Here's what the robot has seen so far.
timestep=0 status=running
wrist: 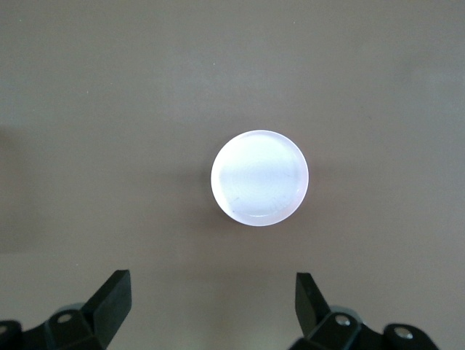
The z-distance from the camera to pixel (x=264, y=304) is 24 inches.
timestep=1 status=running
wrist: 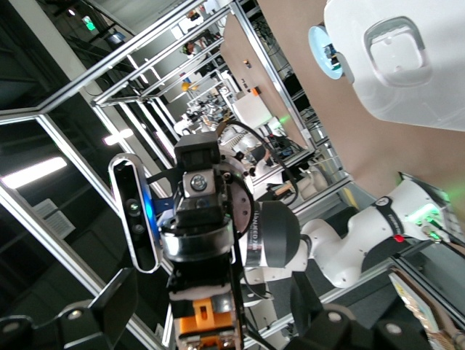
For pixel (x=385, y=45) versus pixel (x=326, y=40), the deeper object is pixel (x=326, y=40).
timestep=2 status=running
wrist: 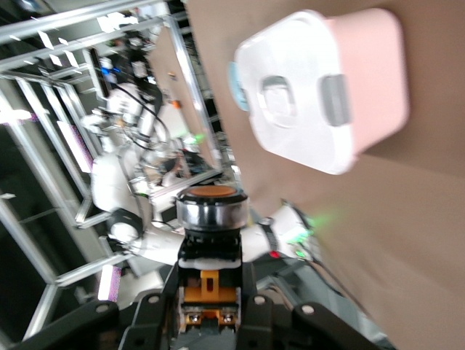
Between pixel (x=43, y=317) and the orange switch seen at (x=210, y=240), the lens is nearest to the orange switch seen at (x=210, y=240).
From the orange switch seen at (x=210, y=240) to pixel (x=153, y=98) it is 23 inches.
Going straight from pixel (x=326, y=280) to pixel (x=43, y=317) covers 48 inches.
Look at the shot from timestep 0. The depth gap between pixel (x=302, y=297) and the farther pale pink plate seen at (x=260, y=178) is 16 inches.
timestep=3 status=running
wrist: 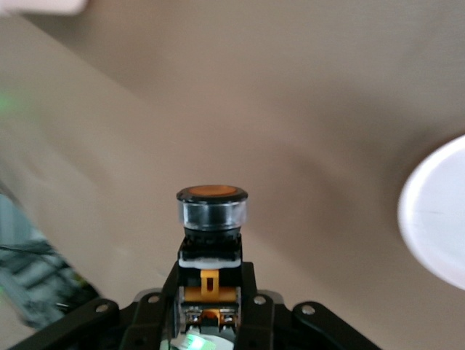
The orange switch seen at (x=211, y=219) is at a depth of 5 inches.
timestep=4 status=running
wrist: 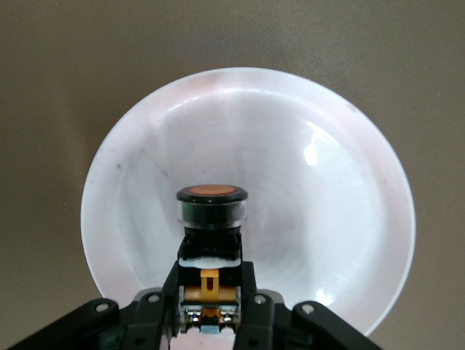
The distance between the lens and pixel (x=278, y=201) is 6 inches.
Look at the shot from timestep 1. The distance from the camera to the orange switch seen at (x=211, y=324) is 10 inches.
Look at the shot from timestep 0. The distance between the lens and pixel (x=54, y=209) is 22 inches.
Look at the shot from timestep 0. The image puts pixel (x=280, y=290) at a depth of 23 inches.
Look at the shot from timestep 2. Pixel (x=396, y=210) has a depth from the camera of 22 inches.
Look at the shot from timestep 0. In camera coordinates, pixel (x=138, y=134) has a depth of 21 inches.
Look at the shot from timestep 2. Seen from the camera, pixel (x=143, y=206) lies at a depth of 29 inches.
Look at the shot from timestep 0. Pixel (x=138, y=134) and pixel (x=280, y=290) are 17 inches apart.
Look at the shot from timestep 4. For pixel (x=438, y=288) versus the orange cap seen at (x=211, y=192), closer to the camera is the orange cap seen at (x=211, y=192).
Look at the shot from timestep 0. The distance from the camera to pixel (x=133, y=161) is 21 inches.
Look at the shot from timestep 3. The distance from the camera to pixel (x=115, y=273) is 26 inches.
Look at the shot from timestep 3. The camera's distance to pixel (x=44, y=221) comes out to 30 inches.
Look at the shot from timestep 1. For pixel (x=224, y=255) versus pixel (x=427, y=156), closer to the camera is pixel (x=224, y=255).
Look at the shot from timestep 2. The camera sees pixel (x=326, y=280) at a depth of 41 inches.
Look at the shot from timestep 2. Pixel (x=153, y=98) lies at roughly 25 inches from the camera.
